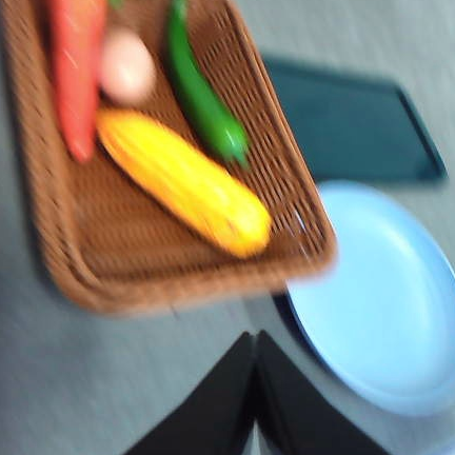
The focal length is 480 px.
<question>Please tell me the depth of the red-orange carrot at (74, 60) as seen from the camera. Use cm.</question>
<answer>33.3cm</answer>
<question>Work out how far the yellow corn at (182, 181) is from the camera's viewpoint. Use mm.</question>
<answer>317mm</answer>
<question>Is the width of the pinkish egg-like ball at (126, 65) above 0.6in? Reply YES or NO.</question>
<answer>YES</answer>
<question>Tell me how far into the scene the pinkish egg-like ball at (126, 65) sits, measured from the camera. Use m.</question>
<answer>0.353m</answer>
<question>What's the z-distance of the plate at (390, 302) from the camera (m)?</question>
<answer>0.443m</answer>
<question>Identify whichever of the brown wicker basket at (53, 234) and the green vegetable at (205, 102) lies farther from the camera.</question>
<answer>the green vegetable</answer>
